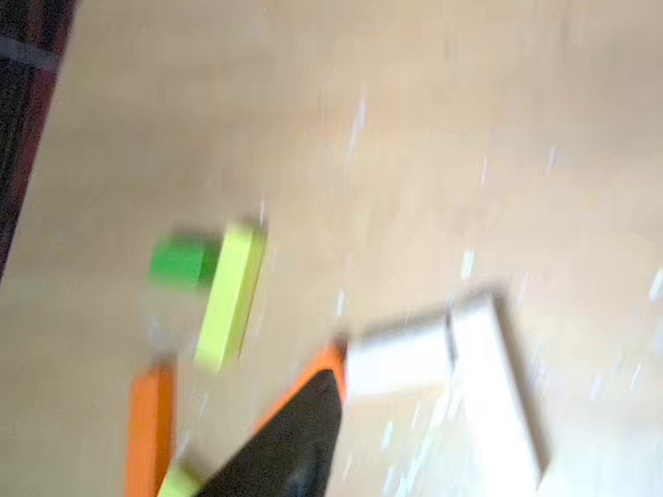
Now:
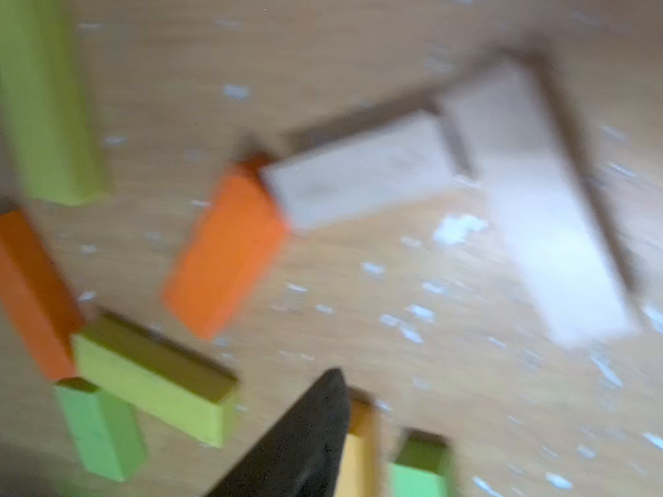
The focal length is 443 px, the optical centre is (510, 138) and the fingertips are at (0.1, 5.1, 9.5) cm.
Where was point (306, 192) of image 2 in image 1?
[364, 373]
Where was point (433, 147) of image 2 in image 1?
[438, 349]
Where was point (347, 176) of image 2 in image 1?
[390, 363]
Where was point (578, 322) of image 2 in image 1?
[505, 482]
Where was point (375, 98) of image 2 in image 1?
[415, 315]
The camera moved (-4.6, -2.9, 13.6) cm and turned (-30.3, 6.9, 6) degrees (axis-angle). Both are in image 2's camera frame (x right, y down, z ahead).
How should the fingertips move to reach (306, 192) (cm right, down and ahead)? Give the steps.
In image 1: (364, 373)
Lens distortion: small, but non-square pixels can throw off triangulation
Estimated depth ≈ 16.5 cm
Right of the camera = (x − centre x) × depth ÷ focal length = (306 − 510) × 16.5 ÷ 443 = -7.6 cm
Down from the camera = (y − centre y) × depth ÷ focal length = (192 − 138) × 16.5 ÷ 443 = 2.0 cm
Offset = (right, down, depth) − fingertips = (-7.6, 2.0, 16.5) − (0.1, 5.1, 9.5) = (-7.7, -3.1, 7.0) cm
Is that point where the fingertips would close? no
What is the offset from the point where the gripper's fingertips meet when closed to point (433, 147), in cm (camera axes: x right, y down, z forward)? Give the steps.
In image 1: (438, 349)
Lens distortion: small, but non-square pixels can throw off triangulation
Estimated depth ≈ 15.1 cm
Right of the camera = (x − centre x) × depth ÷ focal length = (433 − 510) × 15.1 ÷ 443 = -2.6 cm
Down from the camera = (y − centre y) × depth ÷ focal length = (147 − 138) × 15.1 ÷ 443 = 0.3 cm
Offset = (right, down, depth) − fingertips = (-2.6, 0.3, 15.1) − (0.1, 5.1, 9.5) = (-2.7, -4.8, 5.6) cm
Is that point where the fingertips would close? no
